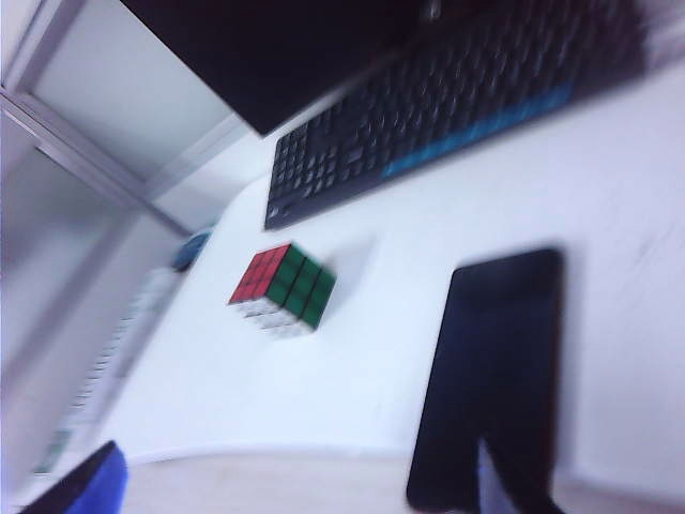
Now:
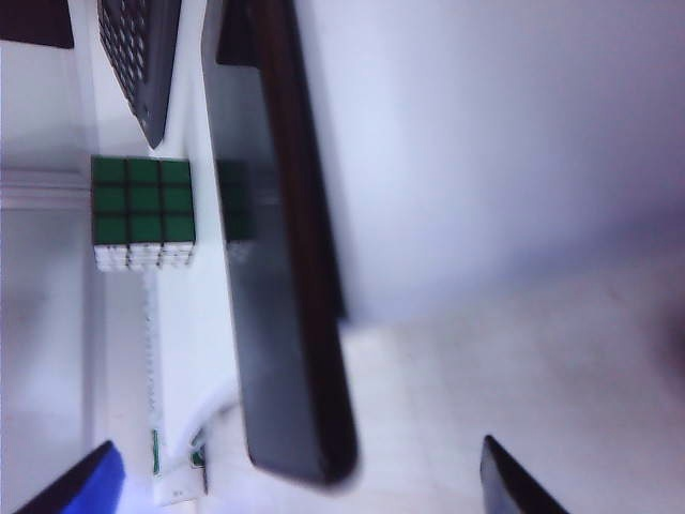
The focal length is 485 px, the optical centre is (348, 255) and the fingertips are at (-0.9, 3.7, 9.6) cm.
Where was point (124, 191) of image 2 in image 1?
[296, 274]
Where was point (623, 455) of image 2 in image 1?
out of view
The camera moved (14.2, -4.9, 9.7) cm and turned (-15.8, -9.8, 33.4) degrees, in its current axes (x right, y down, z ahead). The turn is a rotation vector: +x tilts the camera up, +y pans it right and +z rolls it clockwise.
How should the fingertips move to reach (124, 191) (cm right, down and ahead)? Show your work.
In image 1: (296, 274)
Lens distortion: small
Corrected for the turn = (296, 274) rotated by (15.8, 9.8, -33.4) degrees = (355, 148)
Parallax in x = 355 - 124 = 231 px
Pixels from centre = 355 - 348 = 7 px
Depth = (focal length · move right - pixels from centre · move ahead) / parallax = (485 · 14.2 - 7 · 9.7) / 231 = (6887 - 67.9) / 231 = 6819.1 / 231 = 29.5 cm
Right of the camera = (x - centre x) · depth / focal length = (124 - 348) · 29.5 / 485 = -13.6 cm
Down from the camera = (y - centre y) · depth / focal length = (191 - 255) · 29.5 / 485 = -3.9 cm
Offset = (right, down, depth) - fingertips = (-13.6, -3.9, 29.5) - (-0.9, 3.7, 9.6) = (-12.7, -7.6, 19.9) cm
Would the fingertips close on that exact spot? no
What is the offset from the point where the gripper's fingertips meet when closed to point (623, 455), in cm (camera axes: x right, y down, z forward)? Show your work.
In image 1: out of view, so can't triangulate
Depth by eye ≈ 10.9 cm
Right of the camera = (x - centre x) · depth / focal length = (623 - 348) · 10.9 / 485 = 6.2 cm
Down from the camera = (y - centre y) · depth / focal length = (455 - 255) · 10.9 / 485 = 4.5 cm
Offset = (right, down, depth) - fingertips = (6.2, 4.5, 10.9) - (-0.9, 3.7, 9.6) = (7.1, 0.8, 1.3) cm
Would the fingertips close on that exact spot? no
